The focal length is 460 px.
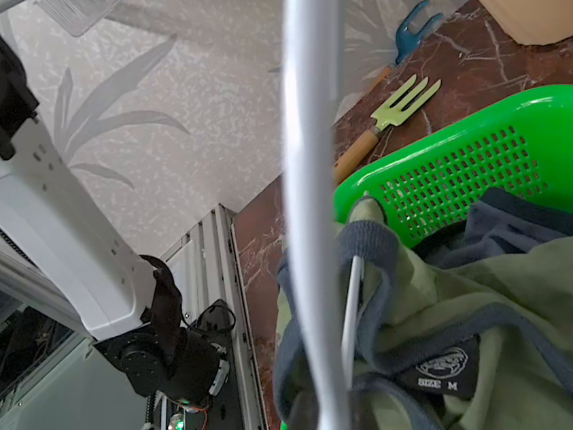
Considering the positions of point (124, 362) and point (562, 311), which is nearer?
point (562, 311)

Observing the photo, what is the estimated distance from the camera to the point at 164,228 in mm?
827

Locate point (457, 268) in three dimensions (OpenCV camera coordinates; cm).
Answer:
(13.1, 3.6, 34.4)

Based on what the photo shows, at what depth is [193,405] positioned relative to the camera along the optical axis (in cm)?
53.8

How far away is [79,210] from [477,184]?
0.347 meters

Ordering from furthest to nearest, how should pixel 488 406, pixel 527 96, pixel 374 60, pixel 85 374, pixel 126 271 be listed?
pixel 85 374
pixel 374 60
pixel 126 271
pixel 527 96
pixel 488 406

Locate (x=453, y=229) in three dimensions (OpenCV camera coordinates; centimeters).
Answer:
(15.3, 1.1, 40.9)

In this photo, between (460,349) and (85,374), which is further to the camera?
(85,374)

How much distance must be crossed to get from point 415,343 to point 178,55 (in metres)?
0.576

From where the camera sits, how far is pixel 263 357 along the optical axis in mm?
540

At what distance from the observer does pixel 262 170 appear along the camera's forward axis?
80.6cm

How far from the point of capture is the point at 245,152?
2.569ft

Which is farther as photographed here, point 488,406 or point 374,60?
point 374,60

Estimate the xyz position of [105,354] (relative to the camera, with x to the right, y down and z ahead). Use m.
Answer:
(-0.172, 0.120, 0.482)

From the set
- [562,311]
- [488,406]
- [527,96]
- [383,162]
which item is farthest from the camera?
[383,162]

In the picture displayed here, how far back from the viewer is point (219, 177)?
0.798m

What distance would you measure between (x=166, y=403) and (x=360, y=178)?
338 mm

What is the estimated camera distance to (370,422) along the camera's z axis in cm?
8.7

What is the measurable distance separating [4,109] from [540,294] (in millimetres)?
386

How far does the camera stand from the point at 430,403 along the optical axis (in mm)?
222

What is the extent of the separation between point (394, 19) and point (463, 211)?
42.2 centimetres

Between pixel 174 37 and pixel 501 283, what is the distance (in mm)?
559

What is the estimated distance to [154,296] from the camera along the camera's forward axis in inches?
19.29
